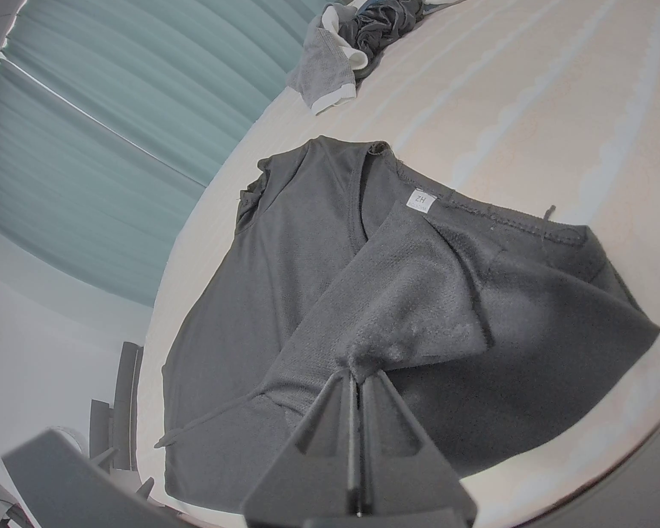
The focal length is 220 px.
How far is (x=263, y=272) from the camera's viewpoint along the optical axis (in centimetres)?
24.6

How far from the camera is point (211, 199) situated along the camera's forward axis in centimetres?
84.4

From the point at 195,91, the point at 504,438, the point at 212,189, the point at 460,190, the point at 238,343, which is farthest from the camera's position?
the point at 195,91

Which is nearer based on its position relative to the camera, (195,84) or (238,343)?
(238,343)

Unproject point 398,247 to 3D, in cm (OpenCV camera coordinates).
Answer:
(3.7, -0.9, 11.4)

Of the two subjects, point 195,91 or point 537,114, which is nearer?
point 537,114

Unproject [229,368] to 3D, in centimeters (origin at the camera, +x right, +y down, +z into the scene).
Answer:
(-11.0, 11.3, 22.0)

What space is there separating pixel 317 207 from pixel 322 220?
23 mm

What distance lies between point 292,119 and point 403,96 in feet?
1.165

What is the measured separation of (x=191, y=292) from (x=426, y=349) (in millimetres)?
532

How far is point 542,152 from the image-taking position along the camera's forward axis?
0.283ft

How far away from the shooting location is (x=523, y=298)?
0.247 ft

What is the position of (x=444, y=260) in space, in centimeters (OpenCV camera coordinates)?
(5.5, -0.1, 9.8)

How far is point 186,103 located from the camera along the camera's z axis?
111.1 cm

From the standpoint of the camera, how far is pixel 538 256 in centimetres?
7.6

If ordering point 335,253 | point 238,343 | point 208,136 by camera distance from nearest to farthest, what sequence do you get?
point 335,253 < point 238,343 < point 208,136

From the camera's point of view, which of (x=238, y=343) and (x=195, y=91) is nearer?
(x=238, y=343)

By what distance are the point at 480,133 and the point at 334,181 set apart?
139mm

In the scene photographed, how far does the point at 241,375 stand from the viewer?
20.3 centimetres

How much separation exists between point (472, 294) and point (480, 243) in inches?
0.97

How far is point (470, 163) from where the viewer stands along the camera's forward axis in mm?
121

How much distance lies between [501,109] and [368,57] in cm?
33.1

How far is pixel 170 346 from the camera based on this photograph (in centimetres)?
47.5
